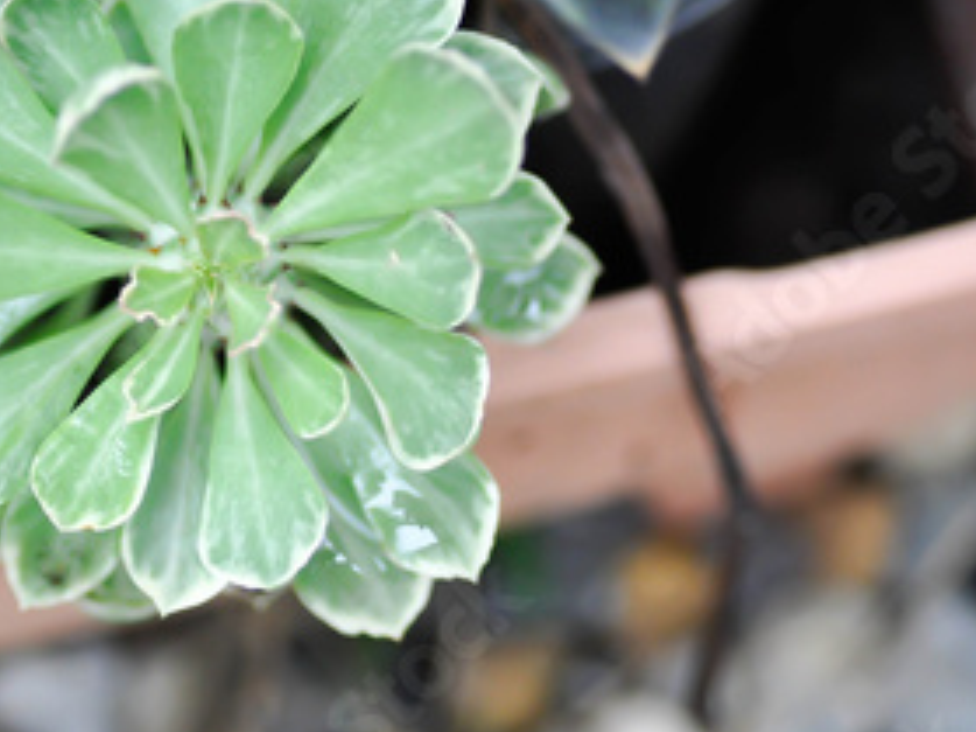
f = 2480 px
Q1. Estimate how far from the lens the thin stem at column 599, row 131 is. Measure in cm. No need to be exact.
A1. 37

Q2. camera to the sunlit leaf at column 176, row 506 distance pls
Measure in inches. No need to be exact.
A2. 13

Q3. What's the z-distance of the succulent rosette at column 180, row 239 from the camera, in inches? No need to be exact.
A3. 13

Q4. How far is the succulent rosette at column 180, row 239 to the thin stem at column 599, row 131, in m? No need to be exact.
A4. 0.07

